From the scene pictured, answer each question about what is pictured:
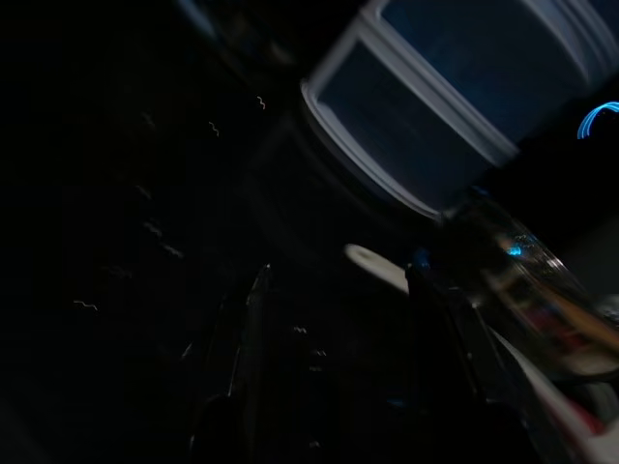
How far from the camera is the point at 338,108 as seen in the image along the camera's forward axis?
1.460 ft

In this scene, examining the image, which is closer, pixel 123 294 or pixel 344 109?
pixel 123 294

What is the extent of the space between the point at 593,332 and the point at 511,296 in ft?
0.197

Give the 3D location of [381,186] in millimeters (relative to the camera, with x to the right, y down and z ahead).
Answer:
(84, -59, 445)

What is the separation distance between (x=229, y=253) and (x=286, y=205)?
0.097 meters

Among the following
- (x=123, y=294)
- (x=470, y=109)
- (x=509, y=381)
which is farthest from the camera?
(x=470, y=109)

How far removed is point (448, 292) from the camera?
86mm

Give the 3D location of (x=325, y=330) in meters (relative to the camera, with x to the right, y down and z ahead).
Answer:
(0.009, 0.053, 0.219)

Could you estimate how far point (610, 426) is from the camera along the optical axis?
0.245 meters

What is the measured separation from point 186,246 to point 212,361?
14.0 cm

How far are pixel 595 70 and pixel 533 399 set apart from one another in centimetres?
43.1

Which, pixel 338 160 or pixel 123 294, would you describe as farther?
pixel 338 160

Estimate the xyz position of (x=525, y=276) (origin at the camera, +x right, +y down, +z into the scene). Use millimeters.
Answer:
(148, 27, 260)

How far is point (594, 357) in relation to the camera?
260mm

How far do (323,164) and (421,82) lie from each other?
132 millimetres

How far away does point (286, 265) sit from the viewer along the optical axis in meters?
0.243

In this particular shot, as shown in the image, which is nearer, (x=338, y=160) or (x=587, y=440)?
(x=587, y=440)

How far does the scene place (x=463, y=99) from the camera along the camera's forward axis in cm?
39.8

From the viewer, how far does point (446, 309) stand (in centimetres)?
8.1

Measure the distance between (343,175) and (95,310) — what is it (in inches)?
12.99

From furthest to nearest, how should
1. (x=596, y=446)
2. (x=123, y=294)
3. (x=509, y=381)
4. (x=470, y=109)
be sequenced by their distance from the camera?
1. (x=470, y=109)
2. (x=596, y=446)
3. (x=123, y=294)
4. (x=509, y=381)

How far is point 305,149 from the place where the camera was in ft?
1.422

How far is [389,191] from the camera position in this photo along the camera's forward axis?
0.445 meters
